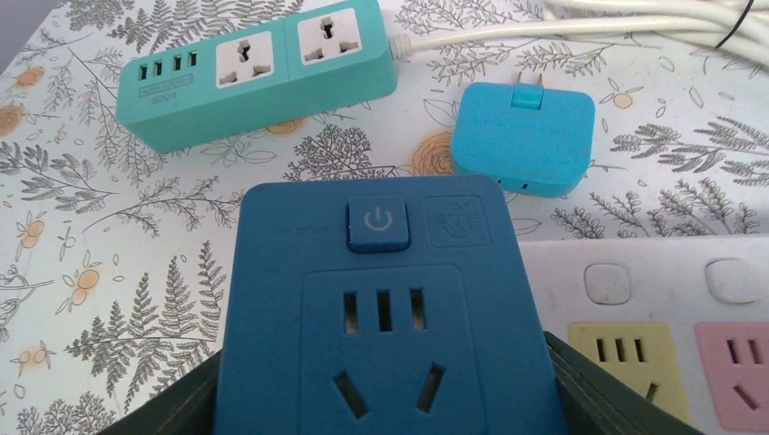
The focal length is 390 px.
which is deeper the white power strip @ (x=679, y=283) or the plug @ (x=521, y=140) The plug.
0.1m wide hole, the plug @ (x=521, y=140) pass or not Yes.
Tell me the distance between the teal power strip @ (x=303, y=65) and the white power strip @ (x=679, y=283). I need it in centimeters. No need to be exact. About 20cm.
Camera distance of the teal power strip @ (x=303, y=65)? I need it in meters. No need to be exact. About 0.21m.
